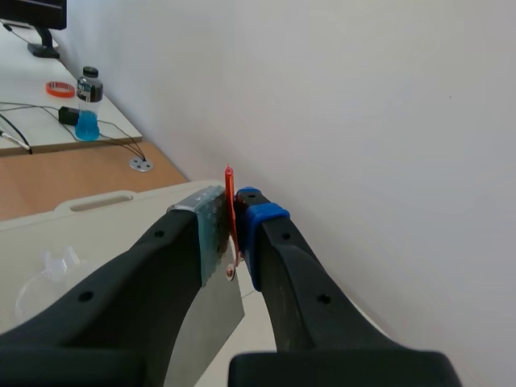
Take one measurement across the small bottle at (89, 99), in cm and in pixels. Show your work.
Real size ≈ 22.8 cm
Opposite edges: (88, 140), (90, 67)
Apparent size = √((90 − 88)² + (140 − 67)²) = 73 px
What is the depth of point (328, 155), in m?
0.677
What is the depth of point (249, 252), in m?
0.106
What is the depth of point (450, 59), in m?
0.493
